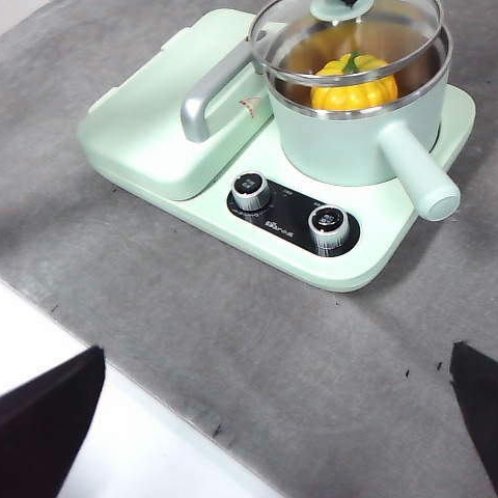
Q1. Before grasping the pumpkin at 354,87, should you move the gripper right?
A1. yep

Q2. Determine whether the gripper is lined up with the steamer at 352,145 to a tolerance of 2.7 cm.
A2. nope

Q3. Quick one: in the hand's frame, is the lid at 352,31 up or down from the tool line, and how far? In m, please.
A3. 0.100 m up

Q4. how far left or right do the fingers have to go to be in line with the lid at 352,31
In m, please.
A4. 0.066 m to the right

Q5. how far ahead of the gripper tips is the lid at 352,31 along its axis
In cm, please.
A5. 35.2 cm

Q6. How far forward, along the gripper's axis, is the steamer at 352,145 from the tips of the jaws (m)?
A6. 0.284 m

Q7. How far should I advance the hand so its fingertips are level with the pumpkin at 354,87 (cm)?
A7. 33.4 cm

